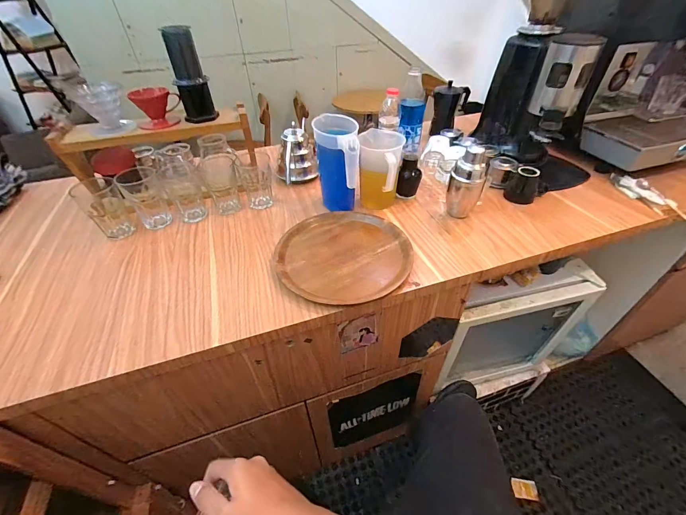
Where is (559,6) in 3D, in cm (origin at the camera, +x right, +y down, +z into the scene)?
(55.8, -64.5, 79.8)

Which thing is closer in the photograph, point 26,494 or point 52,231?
point 26,494

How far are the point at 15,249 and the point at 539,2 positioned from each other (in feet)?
4.635

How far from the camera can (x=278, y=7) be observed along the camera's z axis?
196.7 cm

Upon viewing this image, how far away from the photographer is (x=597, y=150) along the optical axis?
93.1cm

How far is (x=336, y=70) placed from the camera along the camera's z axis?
2.382 meters

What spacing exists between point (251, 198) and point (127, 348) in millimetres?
446

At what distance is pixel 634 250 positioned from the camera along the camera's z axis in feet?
3.535

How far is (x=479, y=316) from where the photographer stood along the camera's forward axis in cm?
80.1

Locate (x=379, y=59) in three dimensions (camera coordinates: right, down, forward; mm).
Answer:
(281, -1544, 2418)

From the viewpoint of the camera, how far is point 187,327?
552 mm

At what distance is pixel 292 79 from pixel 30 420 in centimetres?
237.7

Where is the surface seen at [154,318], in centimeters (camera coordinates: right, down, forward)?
(-34.6, 11.2, 56.7)

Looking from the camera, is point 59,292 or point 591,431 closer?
point 59,292

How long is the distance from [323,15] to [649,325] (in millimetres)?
2624

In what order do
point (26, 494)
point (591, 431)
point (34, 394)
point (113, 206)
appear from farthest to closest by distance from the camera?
point (591, 431), point (113, 206), point (26, 494), point (34, 394)

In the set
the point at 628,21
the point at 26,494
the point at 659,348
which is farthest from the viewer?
the point at 659,348

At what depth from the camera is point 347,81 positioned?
8.080 ft

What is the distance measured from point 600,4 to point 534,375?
48.24 inches

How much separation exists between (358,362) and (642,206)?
830 millimetres

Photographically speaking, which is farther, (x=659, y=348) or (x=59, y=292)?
(x=659, y=348)

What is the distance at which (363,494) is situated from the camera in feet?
3.779

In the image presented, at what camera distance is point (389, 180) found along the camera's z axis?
0.718m
